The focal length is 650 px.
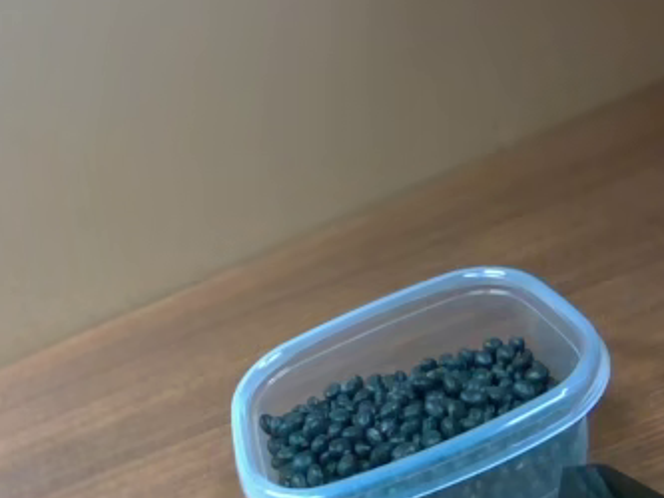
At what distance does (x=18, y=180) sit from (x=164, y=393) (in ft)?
0.806

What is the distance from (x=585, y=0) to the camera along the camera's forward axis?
0.609 meters

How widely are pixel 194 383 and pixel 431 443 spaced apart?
0.236 metres

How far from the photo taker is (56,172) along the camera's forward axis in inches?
22.10

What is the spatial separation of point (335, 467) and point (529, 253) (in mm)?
246

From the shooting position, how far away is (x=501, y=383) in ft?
1.030

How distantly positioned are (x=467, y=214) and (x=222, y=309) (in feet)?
0.733

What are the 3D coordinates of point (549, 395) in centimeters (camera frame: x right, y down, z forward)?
(7.9, 5.4, 24.8)

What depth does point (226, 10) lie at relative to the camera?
54.2 centimetres

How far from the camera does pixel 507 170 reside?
602mm

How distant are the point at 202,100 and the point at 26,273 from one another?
0.237m

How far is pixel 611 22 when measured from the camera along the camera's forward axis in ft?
2.044

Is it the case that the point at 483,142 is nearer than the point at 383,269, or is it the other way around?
the point at 383,269

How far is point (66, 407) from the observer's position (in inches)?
19.92

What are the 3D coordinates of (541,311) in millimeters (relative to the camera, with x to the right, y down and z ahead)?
(94, 29, 305)

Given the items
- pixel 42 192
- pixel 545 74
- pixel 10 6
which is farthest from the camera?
pixel 545 74

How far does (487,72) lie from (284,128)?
19.4 cm

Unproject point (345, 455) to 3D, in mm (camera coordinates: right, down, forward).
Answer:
(6, 93, 293)

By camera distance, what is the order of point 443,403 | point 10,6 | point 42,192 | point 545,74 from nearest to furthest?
point 443,403, point 10,6, point 42,192, point 545,74

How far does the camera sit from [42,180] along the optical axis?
561 mm

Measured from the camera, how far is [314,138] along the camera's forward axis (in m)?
0.602

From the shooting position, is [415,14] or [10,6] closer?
[10,6]

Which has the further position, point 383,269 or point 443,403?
point 383,269
